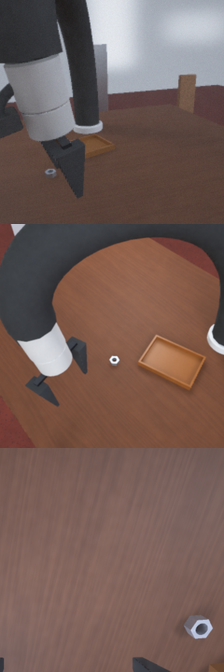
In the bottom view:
### Checking: how far is the spot at (x=217, y=657) from my camera right now?
~0.210m.

### please estimate depth for the nut at (x=201, y=629)
~0.193m.

### Say how much deeper the spot at (x=201, y=629) sits than the spot at (x=112, y=593).
~0.026m.

### At what distance from the camera does the spot at (x=4, y=516) appear?
~0.131m.

### What's the distance to the spot at (x=60, y=653) from the camera position?
~0.160m.

### how far is it the nut at (x=201, y=629) to the spot at (x=183, y=520)
~0.108m.

